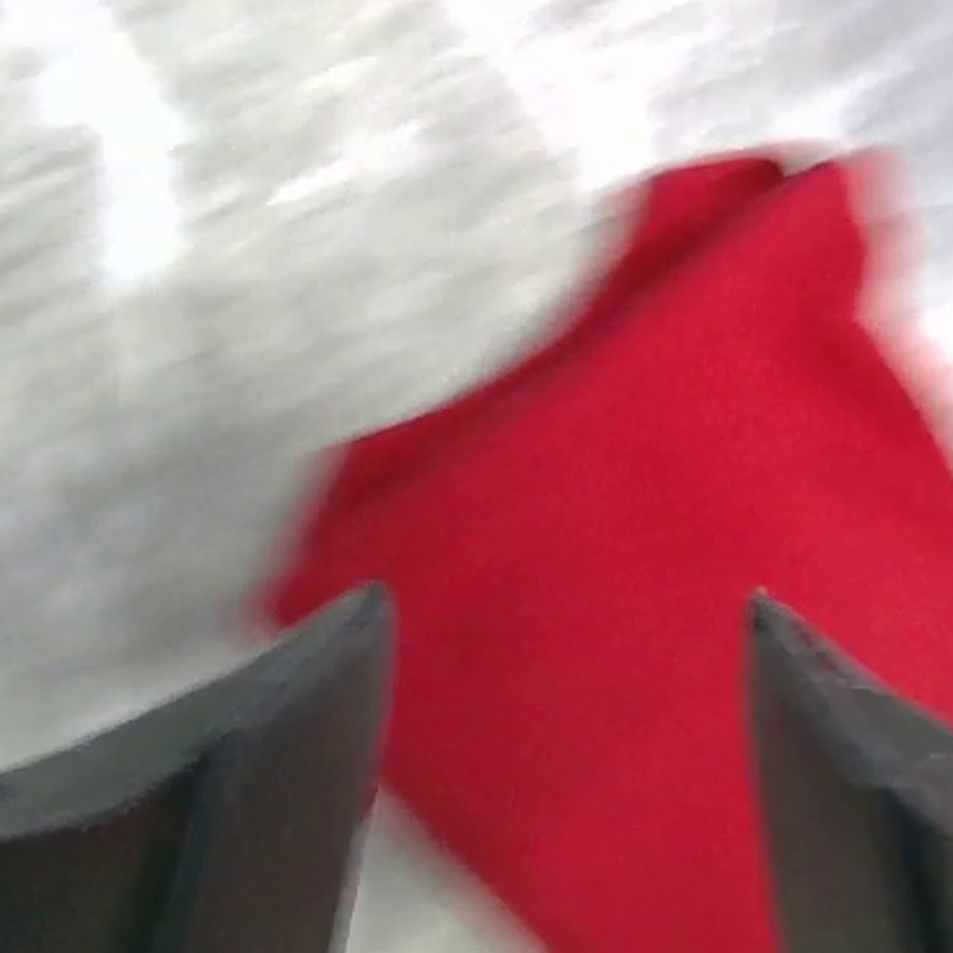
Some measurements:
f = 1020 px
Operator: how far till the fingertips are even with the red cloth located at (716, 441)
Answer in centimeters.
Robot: approx. 13.8 centimeters
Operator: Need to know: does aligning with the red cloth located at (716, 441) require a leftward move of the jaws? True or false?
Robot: false
